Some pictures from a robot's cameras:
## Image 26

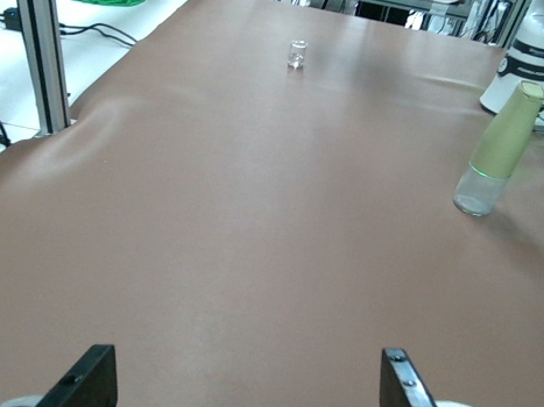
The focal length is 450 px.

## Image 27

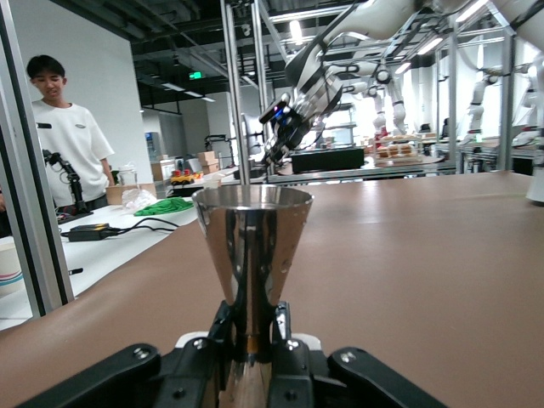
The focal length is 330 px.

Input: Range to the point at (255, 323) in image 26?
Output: 55.6 centimetres
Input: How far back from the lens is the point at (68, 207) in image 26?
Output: 66.3 centimetres
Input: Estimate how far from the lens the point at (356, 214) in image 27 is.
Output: 92.2 centimetres
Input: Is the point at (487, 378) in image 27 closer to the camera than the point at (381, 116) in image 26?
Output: Yes
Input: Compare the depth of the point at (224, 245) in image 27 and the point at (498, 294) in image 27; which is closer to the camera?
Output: The point at (224, 245) in image 27
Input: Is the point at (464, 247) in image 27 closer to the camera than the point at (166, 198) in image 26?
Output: Yes
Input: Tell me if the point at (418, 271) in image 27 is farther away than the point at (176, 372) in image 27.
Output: Yes
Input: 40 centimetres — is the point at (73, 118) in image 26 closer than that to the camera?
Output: No
